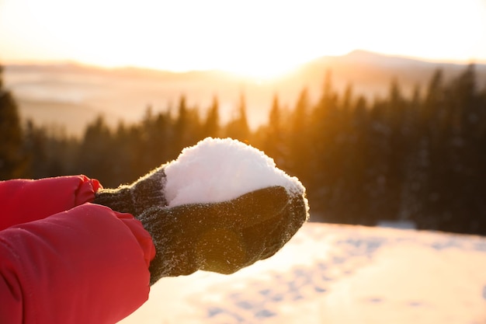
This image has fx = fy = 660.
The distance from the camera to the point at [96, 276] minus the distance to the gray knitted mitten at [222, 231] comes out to -0.11 m.
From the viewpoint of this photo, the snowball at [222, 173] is 0.83 m away.
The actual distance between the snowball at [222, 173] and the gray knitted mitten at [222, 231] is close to 0.08 m.
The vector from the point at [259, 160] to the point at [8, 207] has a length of 0.33 m.
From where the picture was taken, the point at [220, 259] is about 0.80 m away.
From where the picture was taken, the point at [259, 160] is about 0.84 m away.
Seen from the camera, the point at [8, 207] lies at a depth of 0.84 m.
